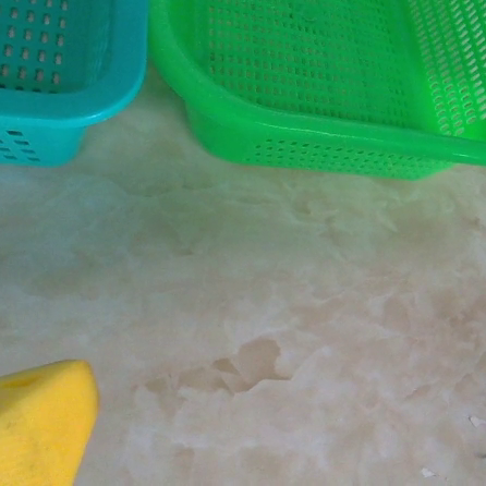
<question>how much further forward from fingertips to the teal basket @ (x=56, y=31)
A: 9 inches
B: 16 inches</question>
<answer>A: 9 inches</answer>
<question>Can you tell me how I should move the hand, sideways, vertically and forward or back, to get to the green plastic basket @ (x=373, y=69)?
A: 2 inches to the left, 1 inch up and 13 inches forward
B: 2 inches to the right, 1 inch up and 13 inches forward
C: 2 inches to the left, 1 inch down and 13 inches forward
D: 2 inches to the right, 1 inch down and 13 inches forward</question>
<answer>B: 2 inches to the right, 1 inch up and 13 inches forward</answer>
<question>Which way, and how far, should the hand shift sideways to be centered on the teal basket @ (x=56, y=31)?
A: 6 inches to the right
B: 6 inches to the left</question>
<answer>B: 6 inches to the left</answer>
